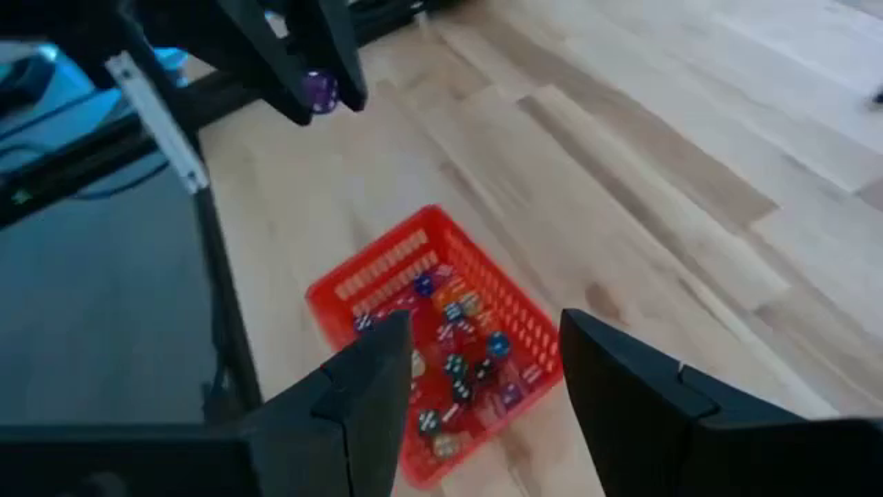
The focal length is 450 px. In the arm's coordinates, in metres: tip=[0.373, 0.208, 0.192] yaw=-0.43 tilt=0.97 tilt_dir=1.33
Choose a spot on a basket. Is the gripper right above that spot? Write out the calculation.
Basket: at (435, 338)
Where the gripper would land: (560, 455)
Error right in the image ≈ -0.077 m
Error up in the image ≈ 0.079 m
Image right, in the arm's axes = (cos(yaw), sin(yaw)) = (cos(-0.43), sin(-0.43)) = (0.909, -0.417)
Image up, in the arm's axes = (-sin(yaw), cos(yaw)) = (0.417, 0.909)
Move = error right × image right + error up × image up = -0.077 × (0.909, -0.417) + 0.079 × (0.417, 0.909) = (-0.037, 0.104) m
Goal = tip + move = (0.373, 0.208) + (-0.037, 0.104) = (0.336, 0.312) m
Distance to move = √((-0.037)² + 0.104²) = 0.110 m
Lined up (within 0.02 m)? 0.110 ≥ 0.02, so no
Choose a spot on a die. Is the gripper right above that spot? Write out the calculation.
Die: at (320, 91)
Where the gripper would land: (560, 455)
Error right in the image ≈ -0.058 m
Error up in the image ≈ 0.095 m
Image right, in the arm's axes = (cos(yaw), sin(yaw)) = (cos(-0.43), sin(-0.43)) = (0.909, -0.417)
Image up, in the arm's axes = (-sin(yaw), cos(yaw)) = (0.417, 0.909)
Move = error right × image right + error up × image up = -0.058 × (0.909, -0.417) + 0.095 × (0.417, 0.909) = (-0.013, 0.111) m
Goal = tip + move = (0.373, 0.208) + (-0.013, 0.111) = (0.360, 0.319) m
Distance to move = √((-0.013)² + 0.111²) = 0.112 m
Lined up (within 0.02 m)? 0.112 ≥ 0.02, so no
